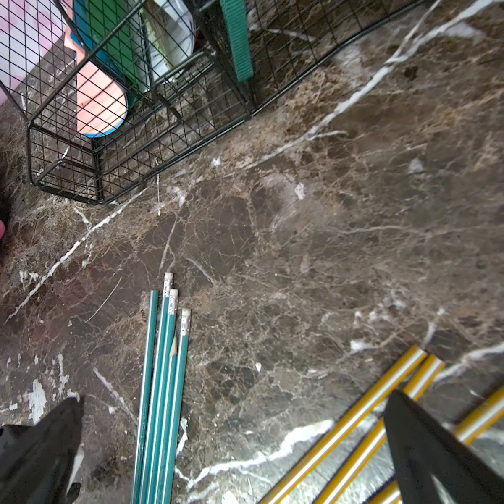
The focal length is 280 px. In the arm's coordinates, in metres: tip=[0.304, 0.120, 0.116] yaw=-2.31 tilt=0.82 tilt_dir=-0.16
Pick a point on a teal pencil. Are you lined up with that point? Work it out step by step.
Teal pencil: pixel (155, 295)
Spot straight below the gripper: (308, 367)
Gap right in the picture: about -0.129 m
Gap up in the picture: about 0.046 m
Picture right, in the arm's axes = (cos(yaw), sin(yaw)) = (cos(-2.31), sin(-2.31)) = (-0.674, -0.739)
Picture up, in the arm's axes = (-sin(yaw), cos(yaw)) = (0.739, -0.674)
Move = gap right * picture right + gap up * picture up = -0.129 * (-0.674, -0.739) + 0.046 * (0.739, -0.674) = (0.121, 0.064) m
New position = tip + move = (0.304, 0.120) + (0.121, 0.064) = (0.425, 0.184) m
Length of the move = sqrt(0.121^2 + 0.064^2) = 0.137 m
Lined up (within 0.02 m)? 0.137 >= 0.02, so no
